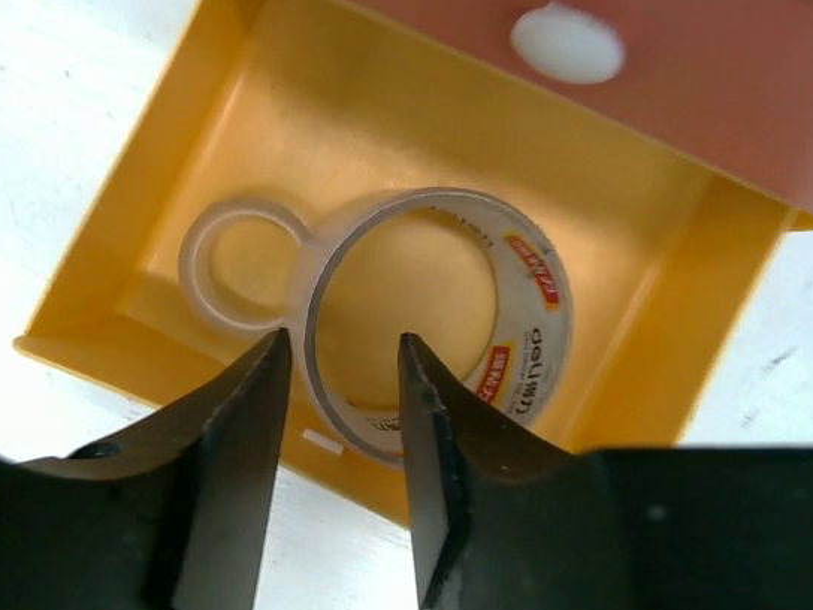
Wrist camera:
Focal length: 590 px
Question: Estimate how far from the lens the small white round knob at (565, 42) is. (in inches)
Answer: 4.3 in.

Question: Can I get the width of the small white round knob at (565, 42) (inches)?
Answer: 0.8 in.

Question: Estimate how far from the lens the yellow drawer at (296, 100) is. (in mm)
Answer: 222 mm.

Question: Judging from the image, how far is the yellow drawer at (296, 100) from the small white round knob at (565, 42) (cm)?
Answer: 13.3 cm.

